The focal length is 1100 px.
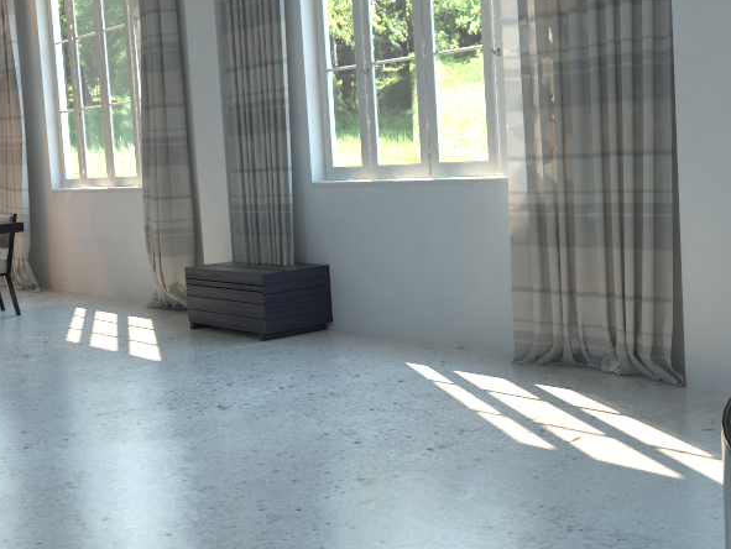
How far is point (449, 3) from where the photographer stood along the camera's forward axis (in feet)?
19.2

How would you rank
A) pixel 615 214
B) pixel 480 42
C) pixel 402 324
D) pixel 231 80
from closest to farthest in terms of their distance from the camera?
1. pixel 615 214
2. pixel 480 42
3. pixel 402 324
4. pixel 231 80

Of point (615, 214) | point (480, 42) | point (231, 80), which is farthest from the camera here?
point (231, 80)

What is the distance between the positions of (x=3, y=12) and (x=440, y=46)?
18.0 feet

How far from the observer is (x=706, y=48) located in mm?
4426

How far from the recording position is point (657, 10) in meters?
4.68

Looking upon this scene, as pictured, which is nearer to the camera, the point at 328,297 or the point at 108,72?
the point at 328,297

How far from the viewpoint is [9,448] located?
4429 mm

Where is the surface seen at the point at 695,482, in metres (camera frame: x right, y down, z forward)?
(1.03, 0.65, 3.43)

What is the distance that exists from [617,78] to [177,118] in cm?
387

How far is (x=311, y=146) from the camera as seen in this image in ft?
22.4

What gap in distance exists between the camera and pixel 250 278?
6605 mm

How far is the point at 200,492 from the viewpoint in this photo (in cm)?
367

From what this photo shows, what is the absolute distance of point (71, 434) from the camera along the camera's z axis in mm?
4588

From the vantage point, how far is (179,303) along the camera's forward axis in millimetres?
8125

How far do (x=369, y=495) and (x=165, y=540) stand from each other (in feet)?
2.20

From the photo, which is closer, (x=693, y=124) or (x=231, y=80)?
(x=693, y=124)

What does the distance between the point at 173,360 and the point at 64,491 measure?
2371 millimetres

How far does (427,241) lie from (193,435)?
211cm

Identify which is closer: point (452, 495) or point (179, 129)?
point (452, 495)

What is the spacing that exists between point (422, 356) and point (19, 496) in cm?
252

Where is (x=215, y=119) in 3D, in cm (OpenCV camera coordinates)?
(-101, -105, 740)

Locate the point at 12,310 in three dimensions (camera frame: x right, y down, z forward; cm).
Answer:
(-280, 29, 877)
